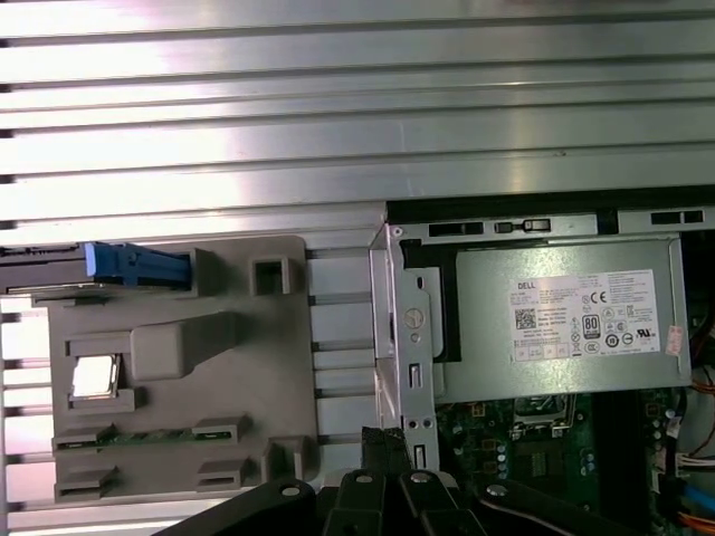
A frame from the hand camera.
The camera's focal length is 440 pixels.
what depth is the spot at (302, 333) at
(Unit: millimeters)
Answer: 373
what depth is the spot at (205, 102) at
(Unit: millimeters)
Answer: 382
what depth is the spot at (313, 198) at
(Unit: millimeters)
Answer: 382
